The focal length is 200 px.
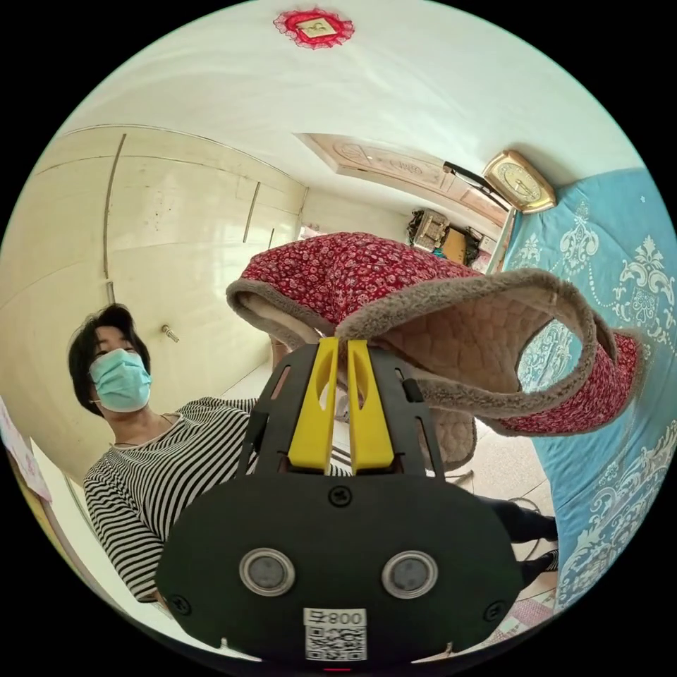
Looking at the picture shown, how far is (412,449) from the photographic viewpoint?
0.061 meters

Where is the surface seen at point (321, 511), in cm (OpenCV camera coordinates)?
(-0.6, 4.3, 4.1)

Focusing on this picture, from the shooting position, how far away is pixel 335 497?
0.150 feet

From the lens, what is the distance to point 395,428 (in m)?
0.068

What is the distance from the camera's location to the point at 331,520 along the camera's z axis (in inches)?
1.53

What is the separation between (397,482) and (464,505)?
0.022m

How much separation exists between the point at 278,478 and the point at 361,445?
0.030 m

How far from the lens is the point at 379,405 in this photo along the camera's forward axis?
0.077 m

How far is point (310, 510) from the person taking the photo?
1.60 inches

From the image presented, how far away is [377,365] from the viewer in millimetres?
96

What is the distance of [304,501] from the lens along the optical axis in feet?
0.140

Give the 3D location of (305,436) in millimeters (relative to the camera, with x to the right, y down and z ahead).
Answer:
(-13, 32, 66)

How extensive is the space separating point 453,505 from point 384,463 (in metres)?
0.027

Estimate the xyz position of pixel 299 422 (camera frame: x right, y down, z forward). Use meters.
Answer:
(-0.016, 0.029, 0.070)

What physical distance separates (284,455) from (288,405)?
0.020 metres

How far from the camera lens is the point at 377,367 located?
94mm
